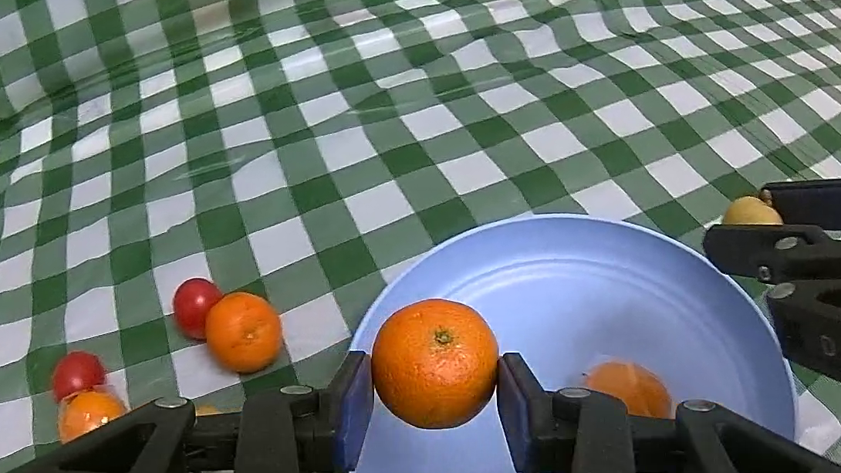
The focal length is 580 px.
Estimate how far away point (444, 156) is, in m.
0.366
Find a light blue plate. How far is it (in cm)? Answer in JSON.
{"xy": [571, 292], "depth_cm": 28.4}
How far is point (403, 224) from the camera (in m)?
0.327
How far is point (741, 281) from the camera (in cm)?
29.0
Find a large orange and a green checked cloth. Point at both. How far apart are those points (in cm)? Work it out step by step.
Large orange: pixel (434, 351), depth ≈ 14.5 cm
Green checked cloth: pixel (275, 6), depth ≈ 48.3 cm
Offset across the image ≈ 27.6 cm
Depth offset = 48.3 - 14.5 = 33.8 cm
Total distance = sqrt(offset across the image^2 + depth offset^2) = sqrt(27.6^2 + 33.8^2) = 43.6 cm
